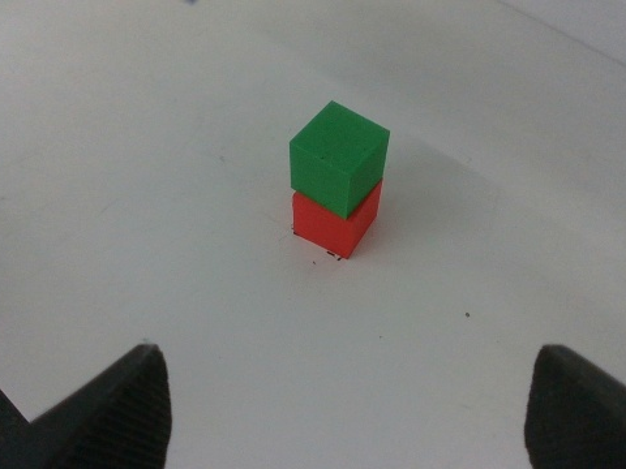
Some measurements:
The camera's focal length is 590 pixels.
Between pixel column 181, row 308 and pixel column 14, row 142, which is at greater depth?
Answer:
pixel column 14, row 142
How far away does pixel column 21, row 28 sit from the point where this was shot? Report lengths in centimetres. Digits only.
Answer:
60.4
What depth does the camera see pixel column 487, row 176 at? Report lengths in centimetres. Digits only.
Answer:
51.1
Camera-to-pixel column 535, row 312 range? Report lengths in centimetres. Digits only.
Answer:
44.3
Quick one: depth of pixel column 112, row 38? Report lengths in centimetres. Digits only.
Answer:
59.6
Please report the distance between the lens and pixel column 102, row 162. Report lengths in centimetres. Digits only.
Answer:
51.4
